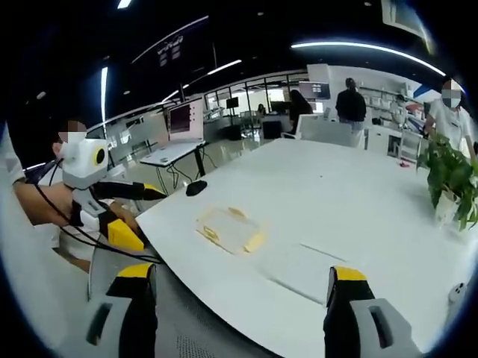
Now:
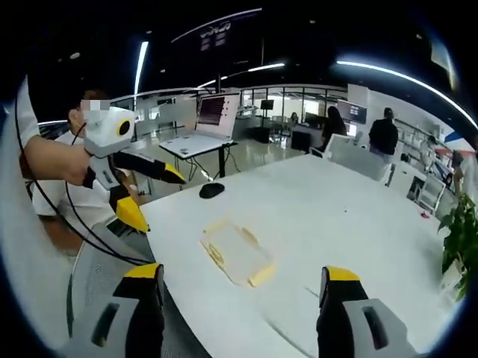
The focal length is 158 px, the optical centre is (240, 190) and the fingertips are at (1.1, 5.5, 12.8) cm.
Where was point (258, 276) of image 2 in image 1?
[251, 242]
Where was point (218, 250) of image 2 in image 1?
[212, 230]
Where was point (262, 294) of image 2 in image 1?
[258, 257]
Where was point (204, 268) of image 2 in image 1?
[203, 249]
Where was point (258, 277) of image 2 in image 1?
[252, 243]
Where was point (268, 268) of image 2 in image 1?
[258, 234]
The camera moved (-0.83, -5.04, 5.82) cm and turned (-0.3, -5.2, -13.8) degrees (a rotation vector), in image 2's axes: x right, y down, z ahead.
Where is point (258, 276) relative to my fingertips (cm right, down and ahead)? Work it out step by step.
Match in image 1: (251, 242)
Lens distortion: too large to triangulate
Estimated depth ≈ 29.1 cm
Right of the camera ≈ 3.9 cm
Down from the camera ≈ 17.7 cm
From the fingertips = (right, down, depth) − fingertips = (3.9, 17.7, 29.1) − (1.1, 5.5, 12.8) = (2.8, 12.2, 16.3) cm
Would the fingertips close on that exact spot? no
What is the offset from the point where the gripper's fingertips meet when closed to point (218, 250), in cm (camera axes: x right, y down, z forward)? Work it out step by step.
Match in image 1: (212, 230)
Lens distortion: too large to triangulate
Estimated depth ≈ 33.7 cm
Right of the camera ≈ -4.9 cm
Down from the camera ≈ 13.6 cm
From the fingertips = (right, down, depth) − fingertips = (-4.9, 13.6, 33.7) − (1.1, 5.5, 12.8) = (-6.0, 8.1, 20.9) cm
Would the fingertips close on that exact spot? no
